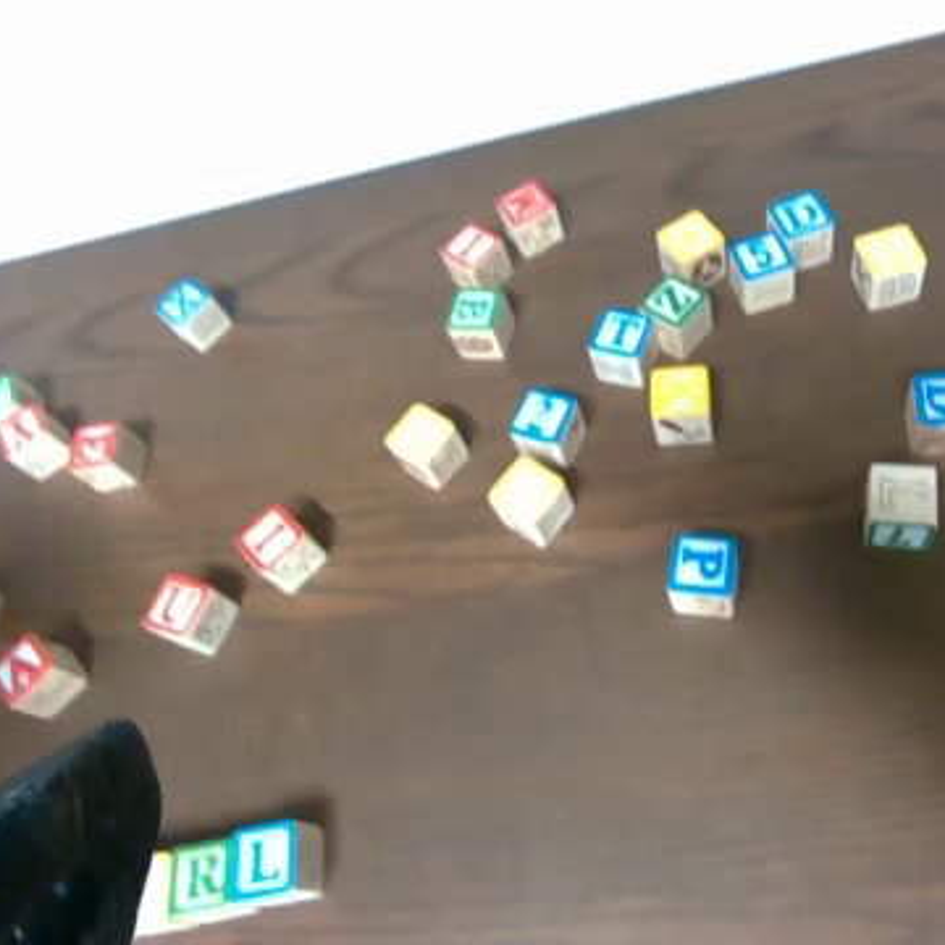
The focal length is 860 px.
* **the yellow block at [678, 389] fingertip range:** 365 millimetres
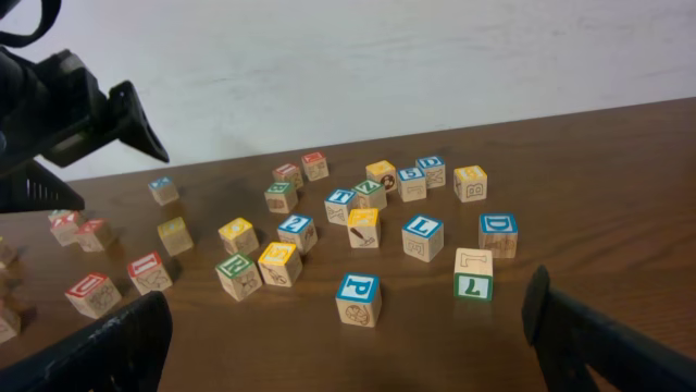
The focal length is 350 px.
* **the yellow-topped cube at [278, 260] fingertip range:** 248 millimetres
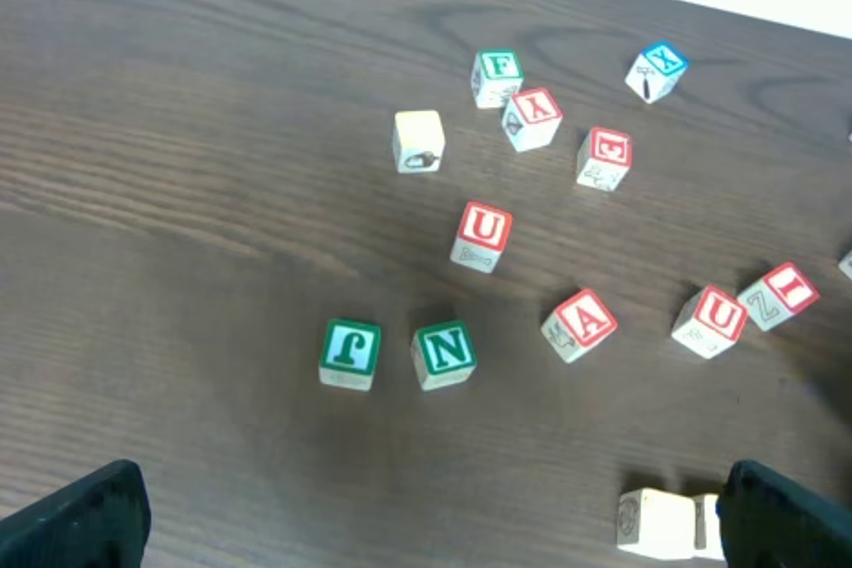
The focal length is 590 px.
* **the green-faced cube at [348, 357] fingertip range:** 237 millimetres
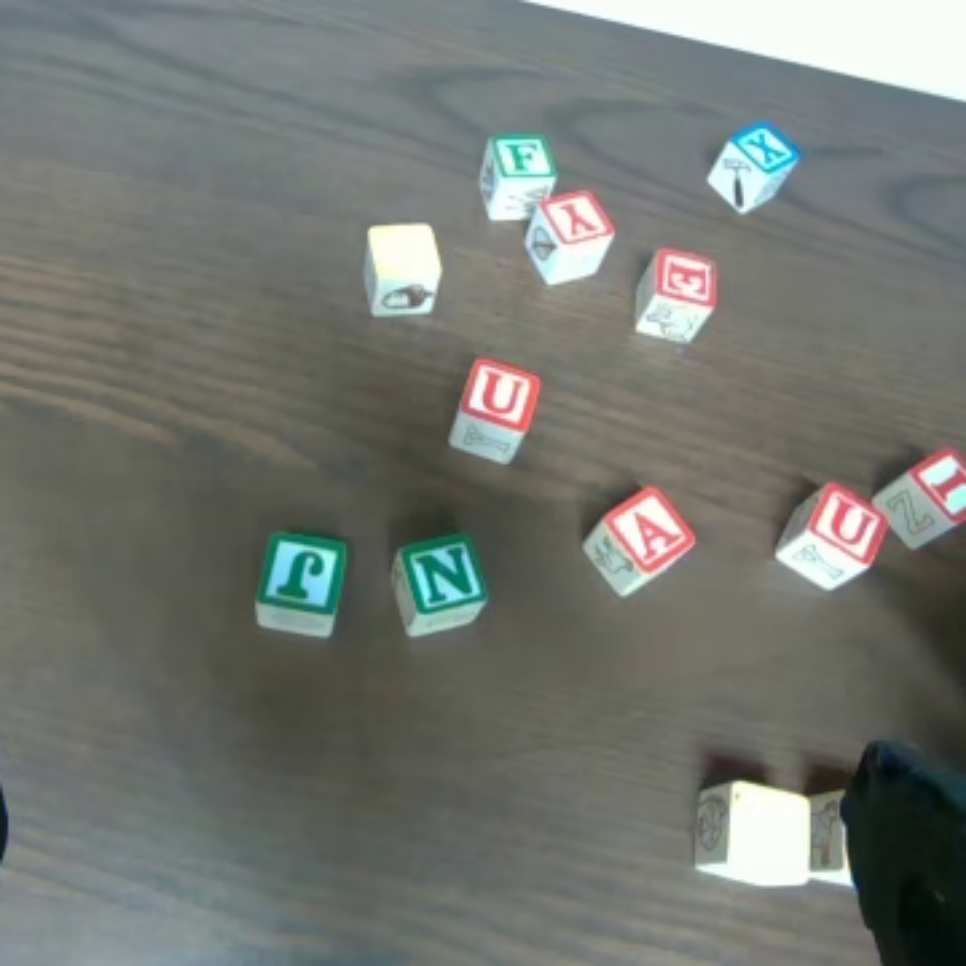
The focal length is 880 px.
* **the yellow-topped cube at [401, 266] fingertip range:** 333 millimetres
